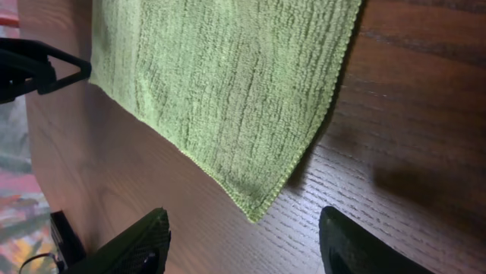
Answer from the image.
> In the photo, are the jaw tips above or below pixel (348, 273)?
Above.
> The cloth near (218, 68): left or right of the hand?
Left.
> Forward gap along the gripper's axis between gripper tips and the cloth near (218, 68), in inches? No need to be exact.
4in.
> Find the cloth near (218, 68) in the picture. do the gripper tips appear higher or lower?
Lower.
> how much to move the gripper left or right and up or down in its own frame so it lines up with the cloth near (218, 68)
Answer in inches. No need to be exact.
1in to the left; 2in up.
